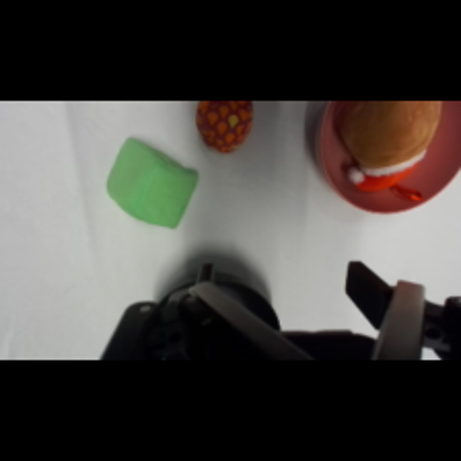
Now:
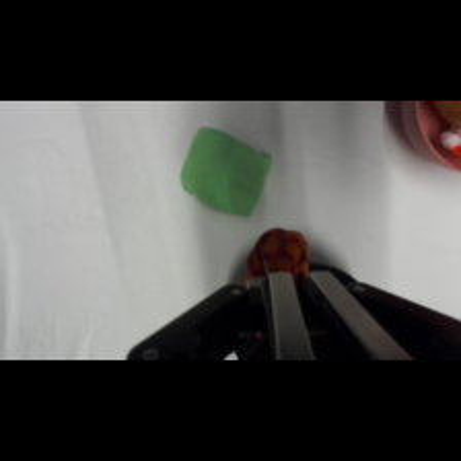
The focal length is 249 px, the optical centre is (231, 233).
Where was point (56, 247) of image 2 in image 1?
out of view
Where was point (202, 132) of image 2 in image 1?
[129, 143]
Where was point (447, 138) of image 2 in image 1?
[352, 174]
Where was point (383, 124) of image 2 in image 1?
[304, 154]
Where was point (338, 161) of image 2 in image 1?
[262, 183]
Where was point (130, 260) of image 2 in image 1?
[53, 263]
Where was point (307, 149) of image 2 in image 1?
[233, 169]
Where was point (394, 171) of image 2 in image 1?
[311, 198]
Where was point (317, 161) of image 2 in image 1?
[243, 182]
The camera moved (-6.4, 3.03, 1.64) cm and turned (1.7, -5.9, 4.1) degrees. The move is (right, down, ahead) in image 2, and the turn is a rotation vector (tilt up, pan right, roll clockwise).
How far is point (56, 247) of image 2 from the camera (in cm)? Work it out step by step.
Same point in image 1: out of view, so can't triangulate
Depth ~ 34.6 cm
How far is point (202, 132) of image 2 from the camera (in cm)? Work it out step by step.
Same point in image 1: (129, 143)
Lens distortion: small
With the camera's turn undone = (129, 143) rotated by (-1.7, 5.9, -4.1) degrees = (153, 161)
Shift in x = 153 - 202 = -49 px
Pixels from centre = 153 - 231 = -78 px
Depth = (focal length * move right - pixels from centre * move ahead) / shift = (249 * (-6.4) - (-78) * 1.64) / (-49) = (-1593.6 - (-127.92)) / (-49) = -1465.68 / (-49) = 29.9 cm
